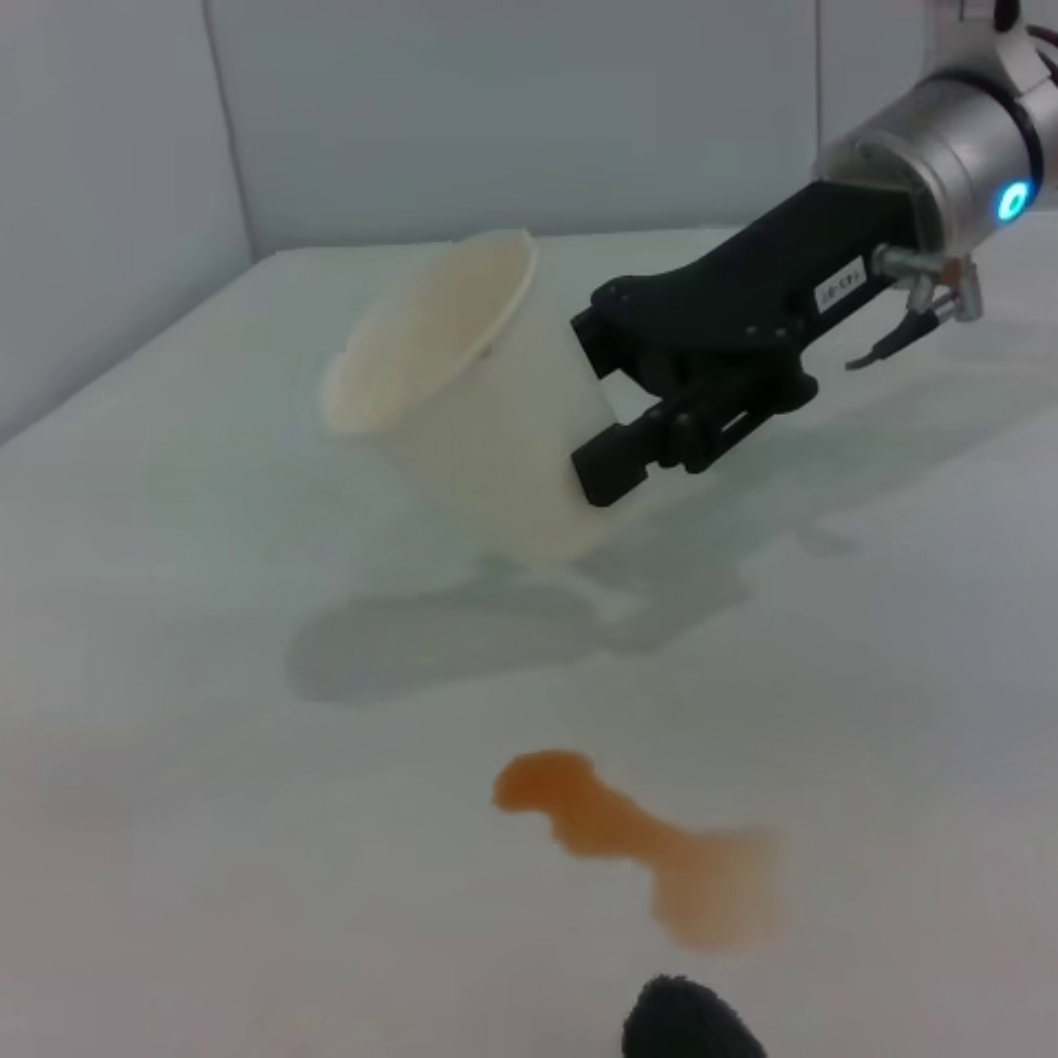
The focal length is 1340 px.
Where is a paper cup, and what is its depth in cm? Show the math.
Position in the image: (472, 406)
Opposite edges: (389, 458), (589, 366)
Span in the image = √((589 - 389)² + (458 - 366)²) = 220 px
Real span ≈ 6.8 cm
Depth = focal length · real span / span in the image = 1340 · 6.8 / 220 = 41.4 cm
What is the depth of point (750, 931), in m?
0.317
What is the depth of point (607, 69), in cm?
81.8
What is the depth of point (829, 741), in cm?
37.8
